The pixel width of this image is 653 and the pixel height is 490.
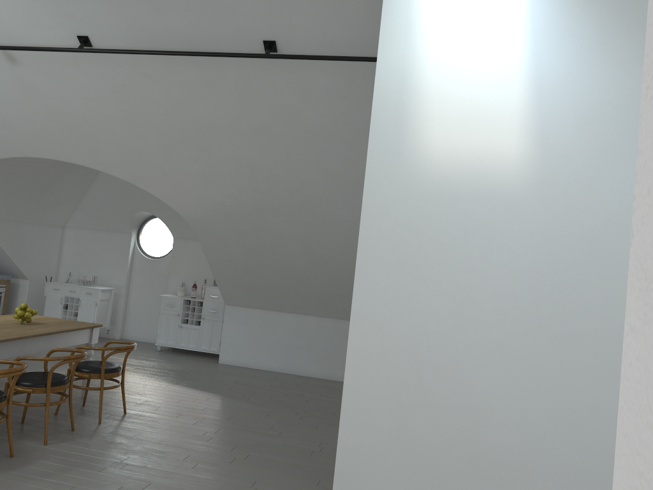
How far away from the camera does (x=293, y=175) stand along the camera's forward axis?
6332 millimetres

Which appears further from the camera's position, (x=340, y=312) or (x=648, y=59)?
(x=340, y=312)

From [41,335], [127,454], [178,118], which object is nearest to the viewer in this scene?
[127,454]

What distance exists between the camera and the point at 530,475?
3101mm

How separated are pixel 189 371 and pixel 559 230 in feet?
20.3

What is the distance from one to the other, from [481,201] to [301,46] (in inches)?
101

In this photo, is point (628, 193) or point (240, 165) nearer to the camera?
point (628, 193)

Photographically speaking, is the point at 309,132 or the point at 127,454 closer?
the point at 127,454

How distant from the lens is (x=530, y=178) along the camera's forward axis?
10.6 feet

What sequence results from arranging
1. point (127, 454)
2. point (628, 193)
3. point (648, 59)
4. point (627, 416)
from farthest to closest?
point (127, 454), point (628, 193), point (648, 59), point (627, 416)

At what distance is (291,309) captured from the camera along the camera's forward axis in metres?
8.55

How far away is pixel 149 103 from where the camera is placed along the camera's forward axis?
19.5 feet

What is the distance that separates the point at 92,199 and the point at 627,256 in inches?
342

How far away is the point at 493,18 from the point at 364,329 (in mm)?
1993

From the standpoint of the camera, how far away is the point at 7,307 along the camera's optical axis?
964 cm

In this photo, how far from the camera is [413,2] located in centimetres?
344

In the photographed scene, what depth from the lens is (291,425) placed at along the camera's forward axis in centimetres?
595

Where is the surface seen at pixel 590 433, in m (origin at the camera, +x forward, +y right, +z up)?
(3.06, 1.43, -1.11)

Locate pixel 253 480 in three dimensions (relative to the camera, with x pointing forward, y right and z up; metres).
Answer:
(4.39, -0.57, -1.96)

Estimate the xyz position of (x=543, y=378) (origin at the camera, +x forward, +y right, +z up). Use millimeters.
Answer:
(3127, 1201, -829)

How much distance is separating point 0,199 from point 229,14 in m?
5.62

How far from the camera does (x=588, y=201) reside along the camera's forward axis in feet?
10.4

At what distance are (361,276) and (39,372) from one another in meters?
3.38
